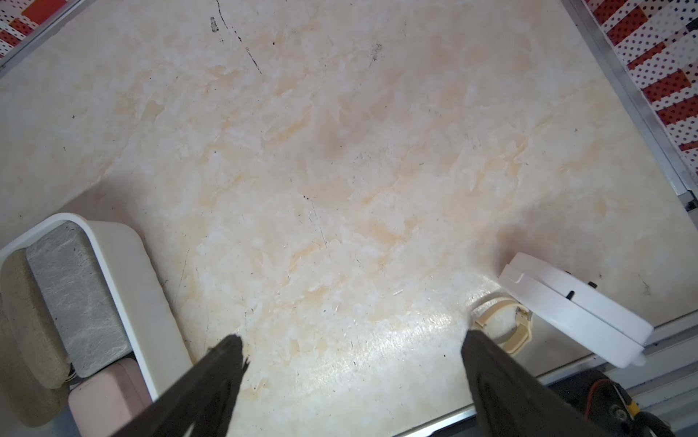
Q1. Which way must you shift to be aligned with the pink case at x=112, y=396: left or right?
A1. Left

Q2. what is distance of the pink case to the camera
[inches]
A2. Around 10.9 inches

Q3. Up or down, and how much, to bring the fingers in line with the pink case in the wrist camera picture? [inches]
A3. 8.1 inches down

